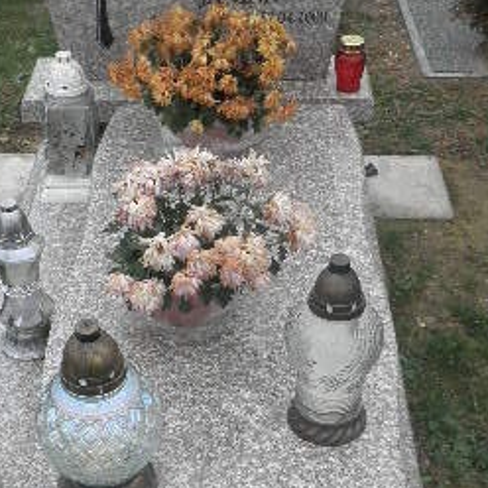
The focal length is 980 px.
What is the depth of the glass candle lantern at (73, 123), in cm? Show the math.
Edges: (69, 51), (69, 180)
Actual size ≈ 30.2 cm
Apparent size = 180 - 51 = 129 px
Depth = focal length · actual size / apparent size = 980 · 30.2 / 129 = 229.4 cm
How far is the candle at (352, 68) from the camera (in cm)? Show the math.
Edges: (350, 33), (350, 95)
Actual size ≈ 15.9 cm
Apparent size = 95 - 33 = 62 px
Depth = focal length · actual size / apparent size = 980 · 15.9 / 62 = 251.3 cm
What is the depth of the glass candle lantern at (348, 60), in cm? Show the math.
Edges: (350, 33), (350, 95)
Actual size ≈ 15.8 cm
Apparent size = 95 - 33 = 62 px
Depth = focal length · actual size / apparent size = 980 · 15.8 / 62 = 249.7 cm
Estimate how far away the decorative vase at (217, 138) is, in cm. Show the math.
Edges: (159, 129), (261, 136)
Actual size ≈ 24.1 cm
Apparent size = √((261 - 159)² + (136 - 129)²) = 102 px
Depth = focal length · actual size / apparent size = 980 · 24.1 / 102 = 231.5 cm
